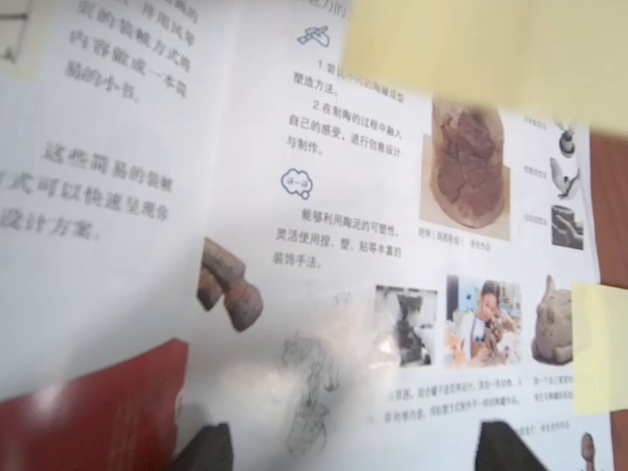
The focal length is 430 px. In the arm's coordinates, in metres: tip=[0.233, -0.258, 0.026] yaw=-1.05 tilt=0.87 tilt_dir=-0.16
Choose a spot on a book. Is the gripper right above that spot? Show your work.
Book: pixel (104, 231)
Going straight down, the gripper lands at: (317, 406)
Offset right in the picture: about -0.051 m
Offset up in the picture: about 0.041 m
Picture right, in the arm's axes = (cos(yaw), sin(yaw)) = (cos(-1.05), sin(-1.05)) = (0.498, -0.867)
Picture up, in the arm's axes = (-sin(yaw), cos(yaw)) = (0.867, 0.498)
Move = offset right * picture right + offset up * picture up = -0.051 * (0.498, -0.867) + 0.041 * (0.867, 0.498) = (0.010, 0.065) m
Target = tip + move = (0.233, -0.258) + (0.010, 0.065) = (0.243, -0.193) m
Distance to move = sqrt(0.010^2 + 0.065^2) = 0.066 m
Lined up (within 0.02 m)? 0.066 >= 0.02, so no
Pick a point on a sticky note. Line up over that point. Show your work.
Sticky note: pixel (613, 314)
Going straight down, the gripper lands at: (317, 406)
Offset right in the picture: about 0.161 m
Offset up in the picture: about 0.011 m
Picture right, in the arm's axes = (cos(yaw), sin(yaw)) = (cos(-1.05), sin(-1.05)) = (0.498, -0.867)
Picture up, in the arm's axes = (-sin(yaw), cos(yaw)) = (0.867, 0.498)
Move = offset right * picture right + offset up * picture up = 0.161 * (0.498, -0.867) + 0.011 * (0.867, 0.498) = (0.090, -0.134) m
Target = tip + move = (0.233, -0.258) + (0.090, -0.134) = (0.323, -0.392) m
Distance to move = sqrt(0.090^2 + (-0.134)^2) = 0.161 m
Lined up before the move (within 0.02 m)? 0.161 >= 0.02, so no
